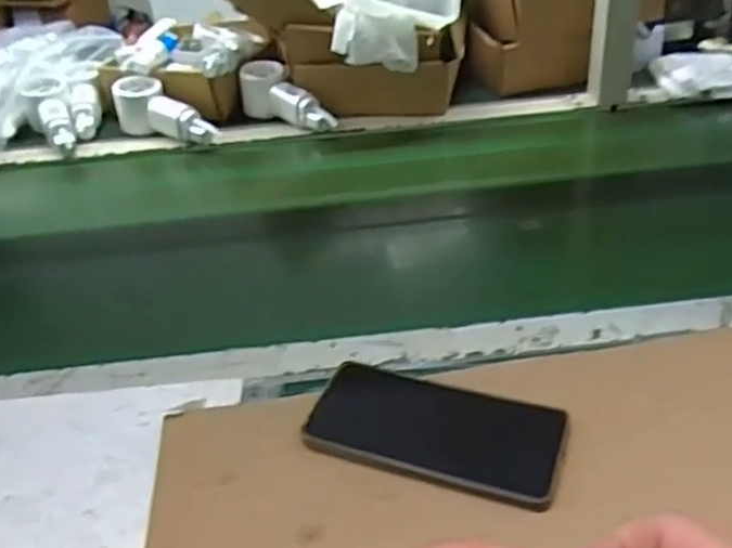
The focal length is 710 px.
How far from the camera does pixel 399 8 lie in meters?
0.844

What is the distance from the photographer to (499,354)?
0.537 meters

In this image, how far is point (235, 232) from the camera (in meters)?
1.091

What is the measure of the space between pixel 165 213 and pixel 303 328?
295 millimetres

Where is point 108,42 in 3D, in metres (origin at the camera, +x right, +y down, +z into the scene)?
(-0.349, -0.315, 0.984)

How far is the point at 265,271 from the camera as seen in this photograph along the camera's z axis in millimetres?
1135

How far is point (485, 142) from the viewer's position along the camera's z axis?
3.105 ft

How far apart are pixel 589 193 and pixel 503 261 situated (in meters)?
0.174

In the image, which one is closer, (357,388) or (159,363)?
(357,388)

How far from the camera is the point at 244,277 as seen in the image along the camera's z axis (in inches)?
44.77

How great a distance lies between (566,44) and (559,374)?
571 mm

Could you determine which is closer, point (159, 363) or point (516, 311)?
point (159, 363)

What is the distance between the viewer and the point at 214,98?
0.935 meters

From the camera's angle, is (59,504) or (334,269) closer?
(59,504)

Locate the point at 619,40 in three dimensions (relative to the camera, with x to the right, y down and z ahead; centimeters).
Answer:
(31.2, -28.8, 86.5)

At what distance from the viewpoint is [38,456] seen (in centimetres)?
48.9

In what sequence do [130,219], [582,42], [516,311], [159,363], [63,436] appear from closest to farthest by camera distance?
[63,436]
[159,363]
[582,42]
[130,219]
[516,311]

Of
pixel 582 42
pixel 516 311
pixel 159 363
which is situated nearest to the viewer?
pixel 159 363

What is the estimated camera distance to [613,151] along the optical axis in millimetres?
970

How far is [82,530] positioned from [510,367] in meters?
0.301

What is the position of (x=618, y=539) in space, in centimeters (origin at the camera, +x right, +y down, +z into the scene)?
(9.9, 10.5, 27.7)

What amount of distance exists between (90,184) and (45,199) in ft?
0.206

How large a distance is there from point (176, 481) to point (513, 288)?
81.3cm
